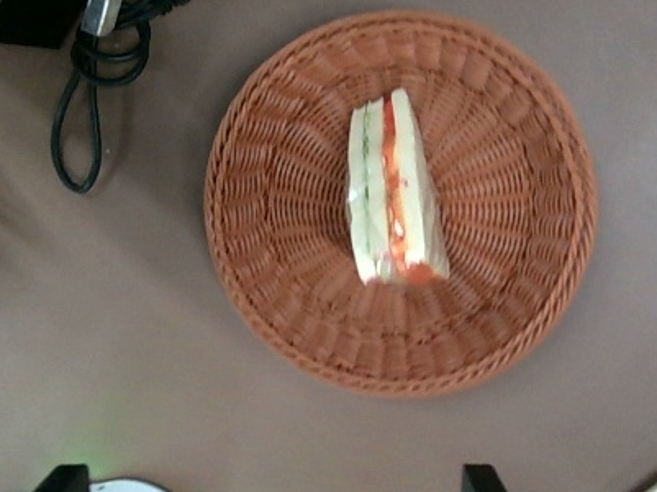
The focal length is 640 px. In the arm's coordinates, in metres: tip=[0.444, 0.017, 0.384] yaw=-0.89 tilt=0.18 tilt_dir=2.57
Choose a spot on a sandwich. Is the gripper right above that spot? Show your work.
Sandwich: pixel (392, 197)
Going straight down, the gripper lands at: (391, 254)
Gap right in the image ~ -0.001 m
Gap up in the image ~ 0.033 m
Image right, in the arm's axes = (cos(yaw), sin(yaw)) = (cos(-0.89), sin(-0.89)) = (0.629, -0.777)
Image up, in the arm's axes = (-sin(yaw), cos(yaw)) = (0.777, 0.629)
Move = gap right * image right + gap up * image up = -0.001 * (0.629, -0.777) + 0.033 * (0.777, 0.629) = (0.025, 0.022) m
New position = tip + move = (0.444, 0.017) + (0.025, 0.022) = (0.469, 0.039) m
Length of the move = sqrt(0.025**2 + 0.022**2) = 0.033 m
Lined up (within 0.02 m)? 0.033 >= 0.02, so no
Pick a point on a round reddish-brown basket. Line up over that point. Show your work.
Round reddish-brown basket: pixel (520, 187)
Going straight down, the gripper lands at: (391, 254)
Gap right in the image ~ 0.091 m
Gap up in the image ~ 0.031 m
Image right, in the arm's axes = (cos(yaw), sin(yaw)) = (cos(-0.89), sin(-0.89)) = (0.629, -0.777)
Image up, in the arm's axes = (-sin(yaw), cos(yaw)) = (0.777, 0.629)
Move = gap right * image right + gap up * image up = 0.091 * (0.629, -0.777) + 0.031 * (0.777, 0.629) = (0.081, -0.051) m
New position = tip + move = (0.444, 0.017) + (0.081, -0.051) = (0.525, -0.034) m
Length of the move = sqrt(0.081**2 + (-0.051)**2) = 0.096 m
Lined up before moving (within 0.02 m)? 0.096 >= 0.02, so no
